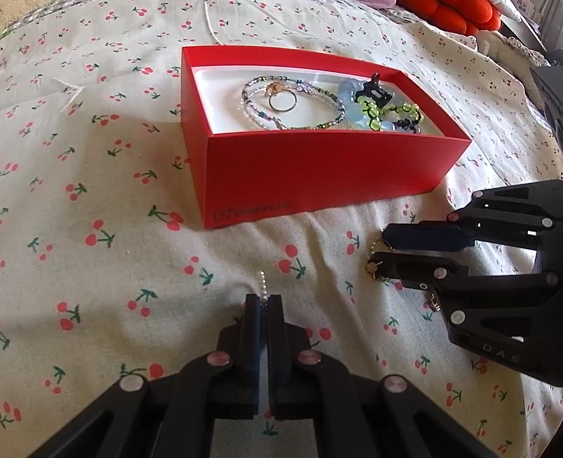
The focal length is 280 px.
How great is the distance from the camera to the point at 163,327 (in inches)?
3.99

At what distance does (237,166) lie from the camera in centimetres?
10.7

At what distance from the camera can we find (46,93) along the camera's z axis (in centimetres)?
15.1

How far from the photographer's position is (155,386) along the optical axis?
2.54 inches

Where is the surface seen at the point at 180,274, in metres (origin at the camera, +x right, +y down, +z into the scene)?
(-0.044, 0.020, 0.114)

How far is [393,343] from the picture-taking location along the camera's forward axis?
12.8cm

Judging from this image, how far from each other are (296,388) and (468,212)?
0.139m

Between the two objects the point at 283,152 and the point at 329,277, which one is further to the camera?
the point at 329,277

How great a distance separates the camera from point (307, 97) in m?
0.159

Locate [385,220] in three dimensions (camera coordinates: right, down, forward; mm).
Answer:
(66, -5, 169)

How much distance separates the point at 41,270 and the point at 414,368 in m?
0.191

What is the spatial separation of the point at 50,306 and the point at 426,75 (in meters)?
0.471

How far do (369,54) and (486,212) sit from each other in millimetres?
257

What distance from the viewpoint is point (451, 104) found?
0.306m

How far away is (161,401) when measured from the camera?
0.060 m

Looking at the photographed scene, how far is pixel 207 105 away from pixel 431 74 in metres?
0.384

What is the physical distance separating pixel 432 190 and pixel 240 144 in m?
0.168

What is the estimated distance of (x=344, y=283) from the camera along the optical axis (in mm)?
139

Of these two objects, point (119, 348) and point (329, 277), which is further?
point (329, 277)

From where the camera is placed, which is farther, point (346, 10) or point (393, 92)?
point (346, 10)

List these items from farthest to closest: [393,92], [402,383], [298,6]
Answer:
[298,6]
[393,92]
[402,383]

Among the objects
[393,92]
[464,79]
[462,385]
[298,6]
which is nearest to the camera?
[462,385]

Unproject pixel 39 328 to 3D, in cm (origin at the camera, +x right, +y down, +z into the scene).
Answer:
(-10.4, 4.3, 8.0)
